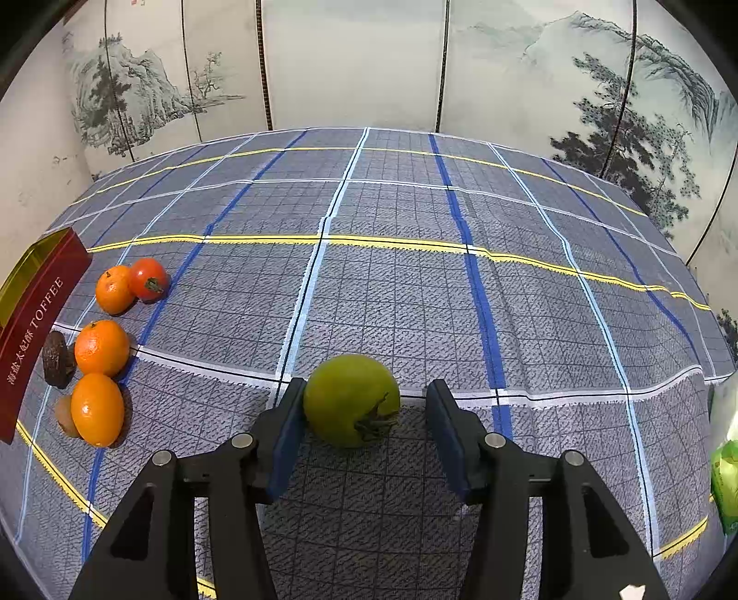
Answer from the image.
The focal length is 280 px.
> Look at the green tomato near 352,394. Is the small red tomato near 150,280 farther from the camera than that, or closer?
farther
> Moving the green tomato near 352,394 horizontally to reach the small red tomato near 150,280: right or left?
left
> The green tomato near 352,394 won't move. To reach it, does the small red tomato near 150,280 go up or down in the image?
down
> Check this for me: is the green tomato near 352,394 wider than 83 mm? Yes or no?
no
